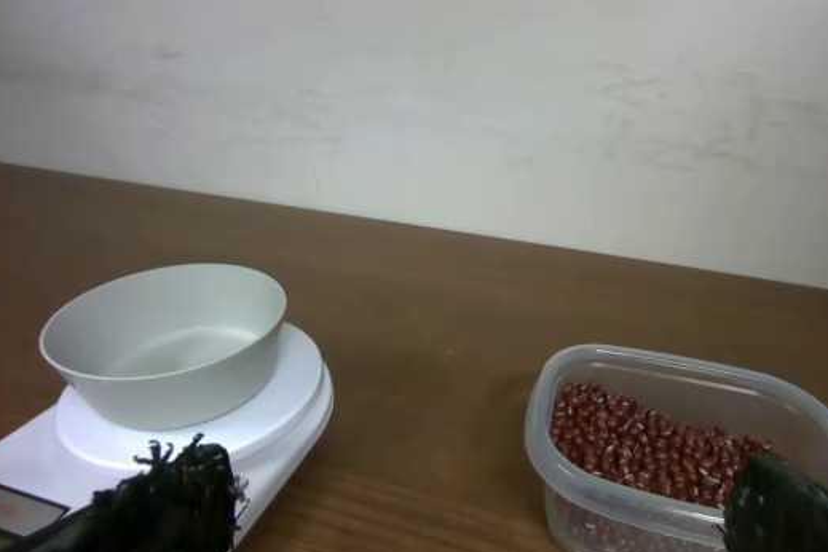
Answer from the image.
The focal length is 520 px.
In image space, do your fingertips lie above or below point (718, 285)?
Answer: below
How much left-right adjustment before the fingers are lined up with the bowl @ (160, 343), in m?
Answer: 0.216 m to the left
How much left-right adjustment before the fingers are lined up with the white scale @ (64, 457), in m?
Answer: 0.229 m to the left
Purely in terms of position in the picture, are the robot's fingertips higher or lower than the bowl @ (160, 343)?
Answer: lower
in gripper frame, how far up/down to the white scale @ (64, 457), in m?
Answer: 0.126 m down
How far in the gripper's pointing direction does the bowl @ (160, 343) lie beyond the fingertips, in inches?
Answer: 8.5 in
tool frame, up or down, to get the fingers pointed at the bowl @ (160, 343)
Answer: down
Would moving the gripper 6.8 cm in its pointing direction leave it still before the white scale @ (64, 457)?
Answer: yes
